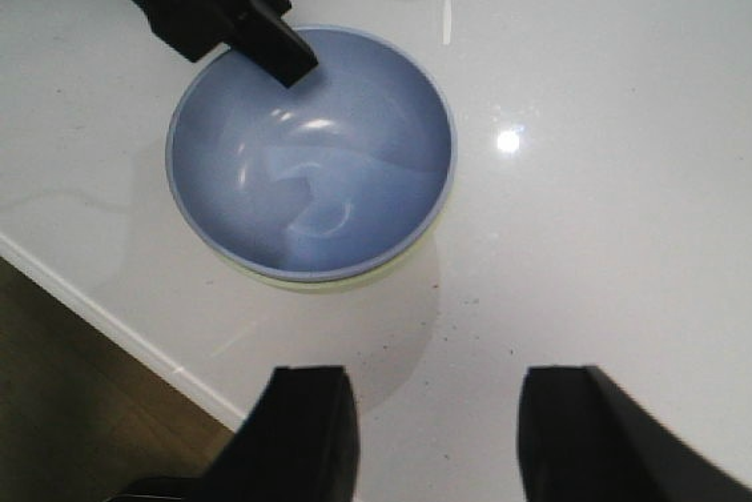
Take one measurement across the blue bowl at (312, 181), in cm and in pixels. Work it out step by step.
True size: about 13.3 cm
Edges: (176, 200), (449, 114)
Size in the image = sqrt((449 - 176)^2 + (200 - 114)^2) = 286 px
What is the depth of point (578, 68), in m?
0.413
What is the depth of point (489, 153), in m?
0.389
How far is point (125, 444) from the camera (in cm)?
102.7
